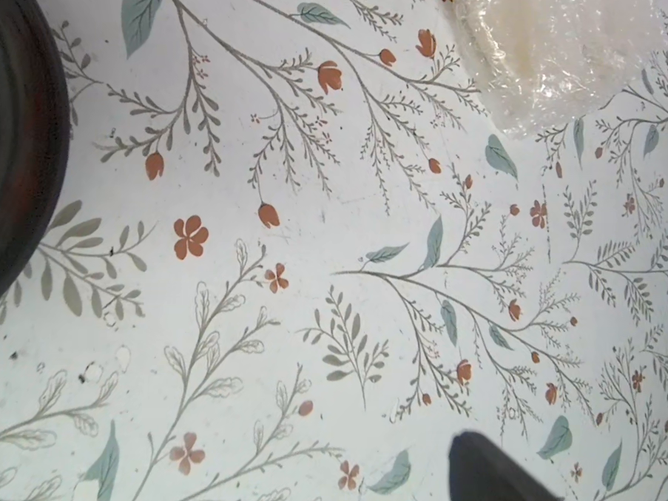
> Give the 3D distance separating the surface at [412, 147] and the surface at [510, 177].
About 0.074 meters
> Say the depth of the surface at [408, 479].
About 0.261 meters
> Give me the range from the camera to the surface at [412, 147].
About 0.264 meters
> camera to the surface at [476, 399] distance pls
About 0.288 meters
> So how far away from us is the surface at [239, 84] in this picture?
About 0.205 meters
> Camera distance of the surface at [257, 280]?
About 0.212 meters
> Find the depth of the surface at [52, 27].
About 0.160 meters
